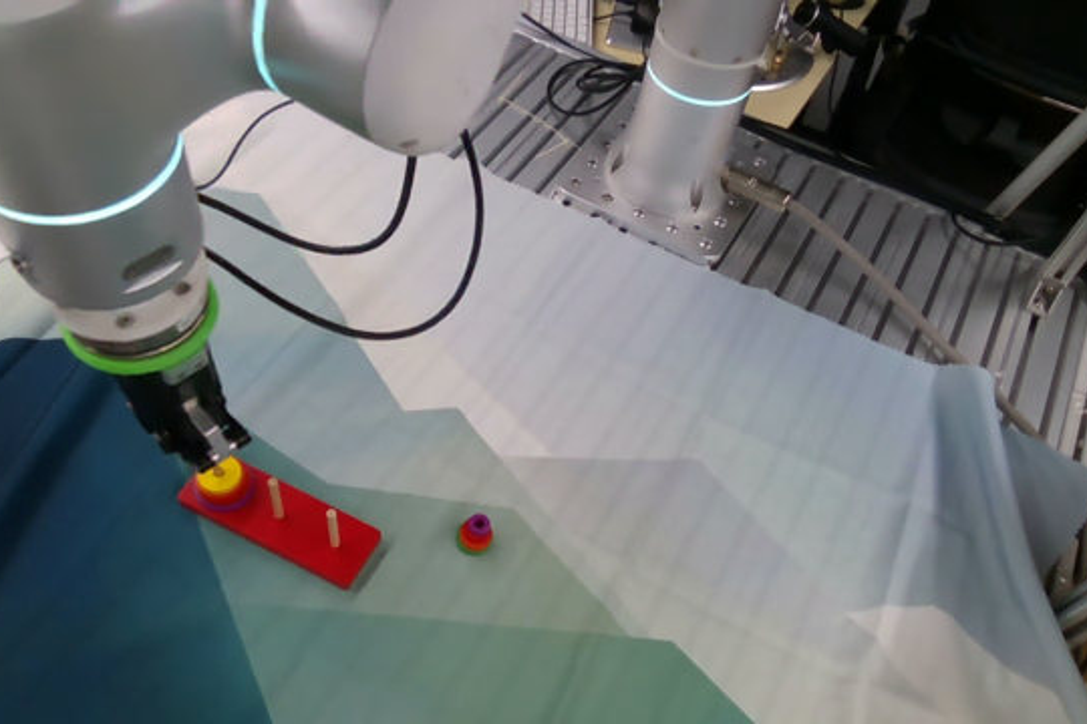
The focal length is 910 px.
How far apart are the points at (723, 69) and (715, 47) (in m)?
0.03
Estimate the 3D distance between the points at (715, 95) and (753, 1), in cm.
11.5
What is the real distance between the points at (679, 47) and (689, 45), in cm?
1.4
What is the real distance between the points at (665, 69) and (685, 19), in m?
0.07
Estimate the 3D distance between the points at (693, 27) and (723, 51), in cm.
4.1
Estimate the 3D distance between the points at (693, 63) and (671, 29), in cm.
4.3
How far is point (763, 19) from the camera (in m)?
0.94
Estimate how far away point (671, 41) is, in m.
0.99
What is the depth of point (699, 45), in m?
0.97
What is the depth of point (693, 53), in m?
0.97
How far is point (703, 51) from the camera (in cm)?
96.9
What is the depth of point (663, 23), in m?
0.99
